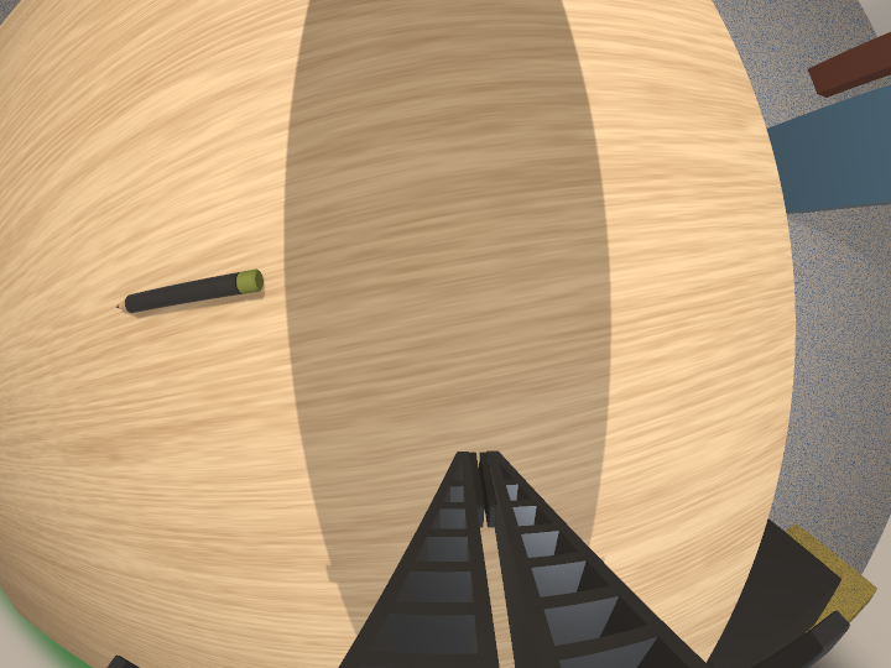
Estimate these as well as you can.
Tell me whether the jaws would still fall short of the pen once pushed 0.02 m along their axis.
Answer:
Yes.
Tell me whether the jaws would still fall short of point (723,449) once pushed 0.022 m along their axis.
Answer:
Yes.
Tell me whether the jaws would still fall short of point (385,250) once pushed 0.09 m along their axis.
Answer:
No.
Tell me whether the jaws would still fall short of point (656,17) once pushed 0.03 m along their axis.
Answer:
Yes.
Determine the vertical component, in the gripper camera image, of point (723,449)'s offset from the gripper's pointing line. Answer in m. Leave out the unit. Positive means down.
Answer:
0.035
